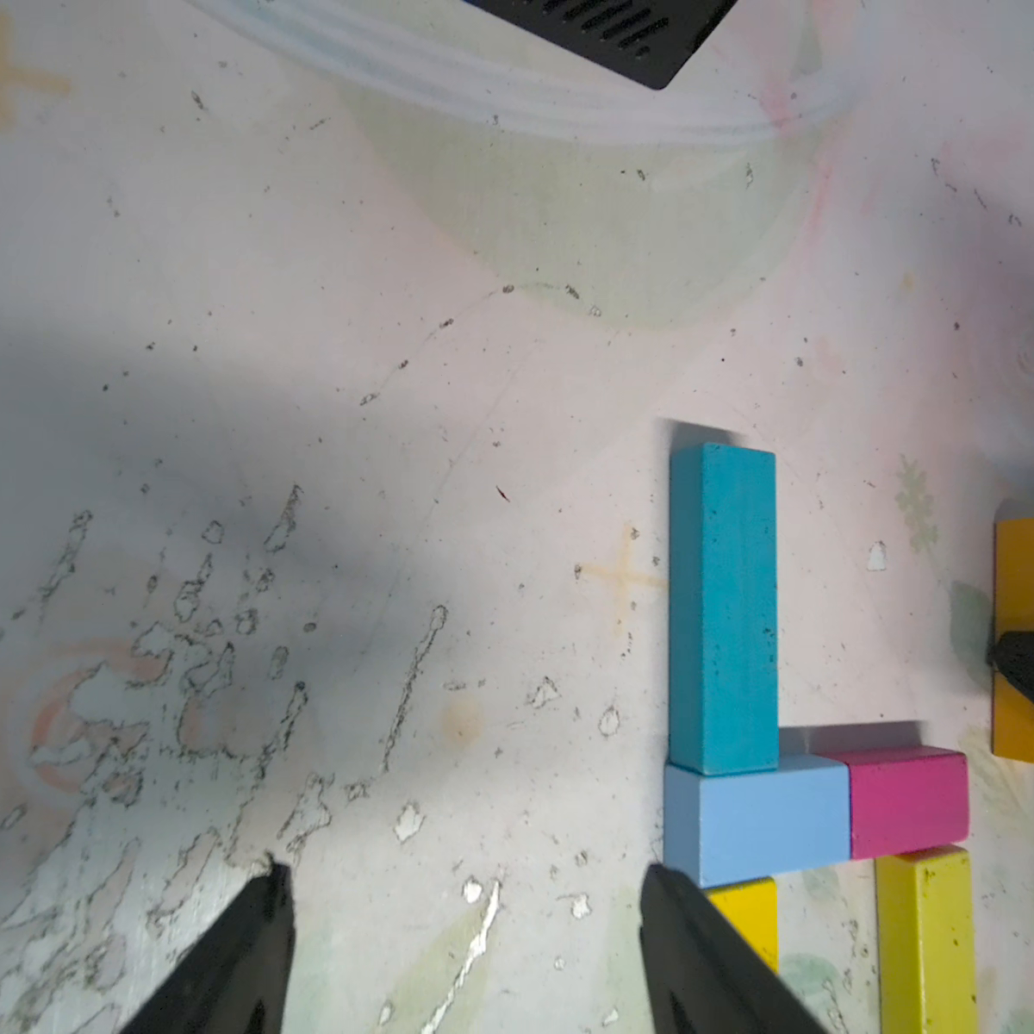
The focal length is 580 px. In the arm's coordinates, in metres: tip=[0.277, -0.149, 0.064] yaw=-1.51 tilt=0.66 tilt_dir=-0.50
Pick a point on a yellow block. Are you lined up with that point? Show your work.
Yellow block: at (924, 885)
Going straight down, the gripper lands at: (388, 774)
Gap right in the picture ~ 0.175 m
Gap up in the picture ~ -0.048 m
Picture right, in the arm's axes = (cos(yaw), sin(yaw)) = (cos(-1.51), sin(-1.51)) = (0.061, -0.998)
Picture up, in the arm's axes = (-sin(yaw), cos(yaw)) = (0.998, 0.061)
Move = gap right * picture right + gap up * picture up = 0.175 * (0.061, -0.998) + (-0.048) * (0.998, 0.061) = (-0.037, -0.178) m
New position = tip + move = (0.277, -0.149) + (-0.037, -0.178) = (0.240, -0.327) m
Distance to move = sqrt((-0.037)**2 + (-0.178)**2) = 0.182 m
Lined up (within 0.02 m)? 0.182 >= 0.02, so no
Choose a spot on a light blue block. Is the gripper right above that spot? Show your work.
Light blue block: at (763, 824)
Going straight down, the gripper lands at: (388, 774)
Gap right in the picture ~ 0.104 m
Gap up in the picture ~ -0.019 m
Picture right, in the arm's axes = (cos(yaw), sin(yaw)) = (cos(-1.51), sin(-1.51)) = (0.061, -0.998)
Picture up, in the arm's axes = (-sin(yaw), cos(yaw)) = (0.998, 0.061)
Move = gap right * picture right + gap up * picture up = 0.104 * (0.061, -0.998) + (-0.019) * (0.998, 0.061) = (-0.013, -0.105) m
New position = tip + move = (0.277, -0.149) + (-0.013, -0.105) = (0.264, -0.254) m
Distance to move = sqrt((-0.013)**2 + (-0.105)**2) = 0.106 m
Lined up (within 0.02 m)? 0.106 >= 0.02, so no
